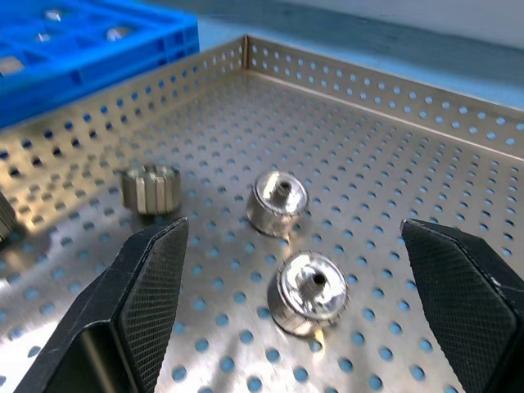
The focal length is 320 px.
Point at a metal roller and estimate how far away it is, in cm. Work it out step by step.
Position in the image: (150, 186)
Edges: (122, 189), (180, 189)
Apparent size = 180 - 122 = 58 px
Real size ≈ 3.4 cm
Distance from the camera = focal length × real size / apparent size = 320 × 3.4 / 58 = 18.8 cm
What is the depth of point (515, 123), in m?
0.265
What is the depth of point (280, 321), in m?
0.155
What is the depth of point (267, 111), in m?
0.309
